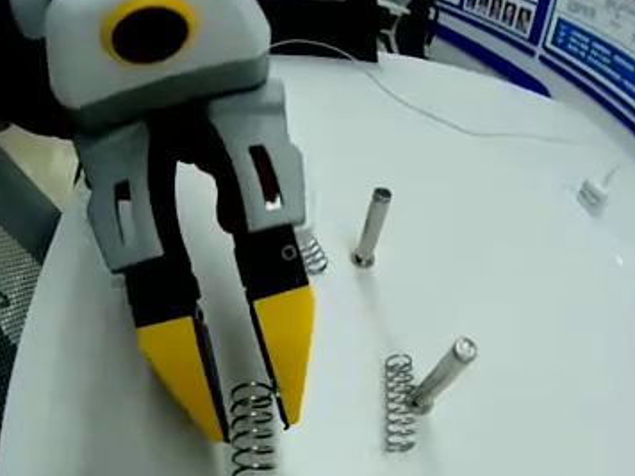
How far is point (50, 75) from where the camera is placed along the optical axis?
0.09 metres

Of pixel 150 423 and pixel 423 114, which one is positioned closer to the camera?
pixel 150 423

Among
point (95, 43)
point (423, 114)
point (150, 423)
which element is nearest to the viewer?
point (95, 43)

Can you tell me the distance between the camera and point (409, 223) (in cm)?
30.0

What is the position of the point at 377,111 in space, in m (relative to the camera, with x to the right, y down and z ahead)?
(0.080, -0.166, 0.469)

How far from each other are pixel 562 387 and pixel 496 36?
3365 mm

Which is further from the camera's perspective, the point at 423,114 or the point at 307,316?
the point at 423,114

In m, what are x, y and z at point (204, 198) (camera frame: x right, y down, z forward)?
(-0.088, -0.033, 0.287)

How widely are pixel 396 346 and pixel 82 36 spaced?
21.2 cm

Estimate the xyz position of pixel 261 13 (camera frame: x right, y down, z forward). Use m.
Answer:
(-0.015, -0.077, 0.111)

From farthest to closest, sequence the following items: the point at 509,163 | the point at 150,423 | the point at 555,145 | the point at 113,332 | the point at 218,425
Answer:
the point at 555,145, the point at 509,163, the point at 113,332, the point at 150,423, the point at 218,425

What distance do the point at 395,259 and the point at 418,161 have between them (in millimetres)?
160

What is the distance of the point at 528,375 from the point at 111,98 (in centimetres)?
27.1

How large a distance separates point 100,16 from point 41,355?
0.622 ft

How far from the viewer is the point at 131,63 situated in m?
0.10

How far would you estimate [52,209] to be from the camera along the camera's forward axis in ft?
0.85

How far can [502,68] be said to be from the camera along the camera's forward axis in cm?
265.9

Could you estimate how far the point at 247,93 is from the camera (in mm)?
139

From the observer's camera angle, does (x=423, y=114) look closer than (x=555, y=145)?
Yes

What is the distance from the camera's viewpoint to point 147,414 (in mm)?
158

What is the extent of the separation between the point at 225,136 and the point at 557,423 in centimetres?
24.9

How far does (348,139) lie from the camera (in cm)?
39.3

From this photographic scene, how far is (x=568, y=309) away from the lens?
0.870 ft
